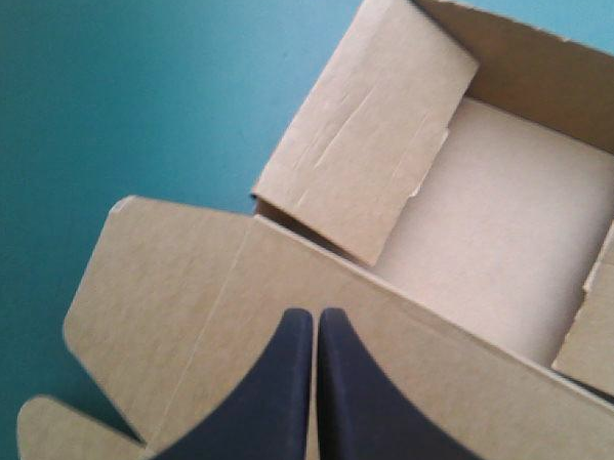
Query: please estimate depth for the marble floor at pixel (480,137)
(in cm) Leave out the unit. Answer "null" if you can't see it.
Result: null
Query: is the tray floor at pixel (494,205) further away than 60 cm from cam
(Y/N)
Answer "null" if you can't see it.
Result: N.
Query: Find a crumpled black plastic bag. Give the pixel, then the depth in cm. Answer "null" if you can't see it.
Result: null
